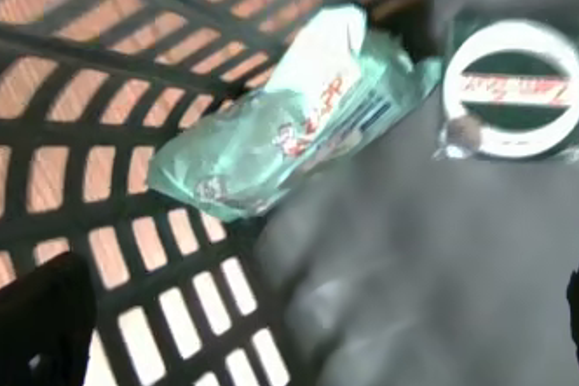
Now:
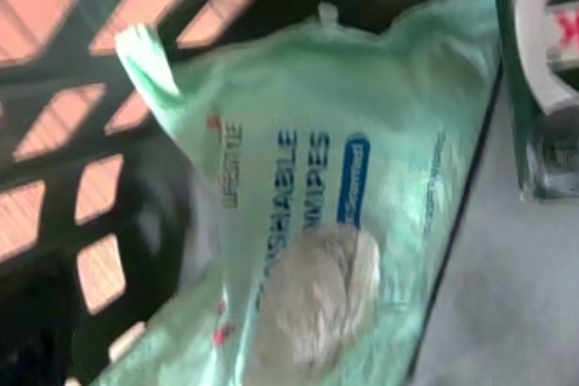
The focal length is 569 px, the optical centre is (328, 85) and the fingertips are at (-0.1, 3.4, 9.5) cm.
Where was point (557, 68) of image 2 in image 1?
[459, 100]
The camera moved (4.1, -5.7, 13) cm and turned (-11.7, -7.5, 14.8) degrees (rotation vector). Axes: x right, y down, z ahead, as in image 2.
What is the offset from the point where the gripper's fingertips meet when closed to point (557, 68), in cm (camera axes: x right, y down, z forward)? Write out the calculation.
In image 1: (459, 100)
Lens distortion: small
With the camera's turn undone = (459, 100) rotated by (11.7, 7.5, -14.8) degrees = (528, -64)
Shift in y = -64 − 68 = -132 px
Pixels from centre = -64 − 85 = -149 px
Depth = (focal length × move down − pixels from centre × move ahead) / shift = (569 × (-5.7) − (-149) × 13) / (-132) = (-3243.3 − (-1937)) / (-132) = -1306.3 / (-132) = 9.9 cm
Right of the camera = (x − centre x) × depth / focal length = (557 − 328) × 9.9 / 569 = 4.0 cm
Down from the camera = (y − centre y) × depth / focal length = (68 − 85) × 9.9 / 569 = -0.3 cm
From the fingertips = (right, down, depth) − fingertips = (4.0, -0.3, 9.9) − (-0.1, 3.4, 9.5) = (4.1, -3.7, 0.4) cm
If I closed now, would that point be between the fingertips? no
